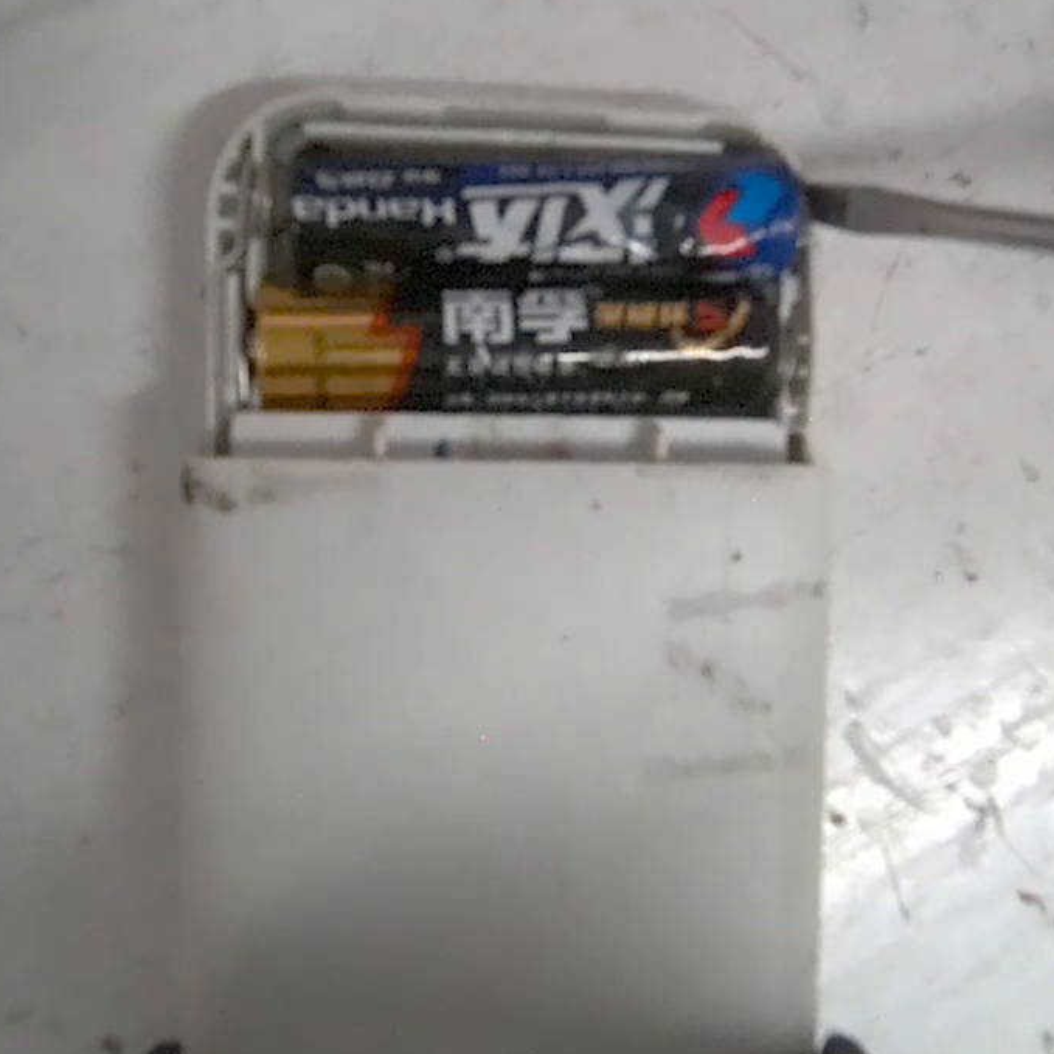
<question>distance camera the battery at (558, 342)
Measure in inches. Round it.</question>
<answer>Close to 3 in.</answer>
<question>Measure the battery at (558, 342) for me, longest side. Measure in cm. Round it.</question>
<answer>It's about 4 cm long.</answer>
